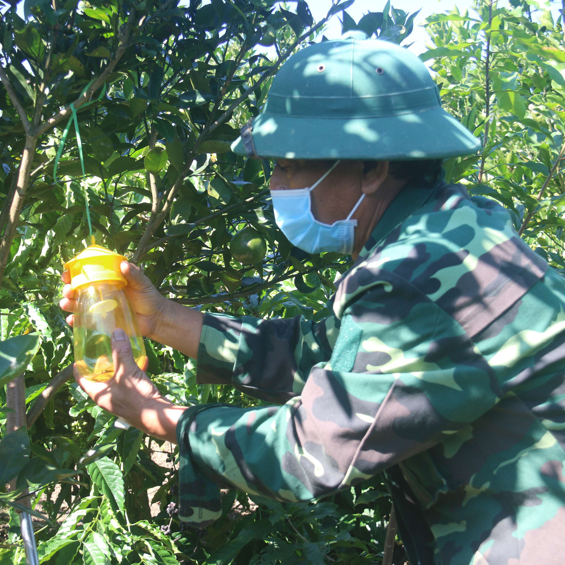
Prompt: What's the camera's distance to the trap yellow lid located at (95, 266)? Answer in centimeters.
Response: 125.4

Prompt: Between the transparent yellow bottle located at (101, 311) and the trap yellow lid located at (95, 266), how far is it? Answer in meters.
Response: 0.111

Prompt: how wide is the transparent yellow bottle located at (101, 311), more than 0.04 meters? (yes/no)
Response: yes

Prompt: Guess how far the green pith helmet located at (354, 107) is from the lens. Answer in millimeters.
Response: 1183

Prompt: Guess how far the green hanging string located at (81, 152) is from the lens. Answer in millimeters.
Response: 1189

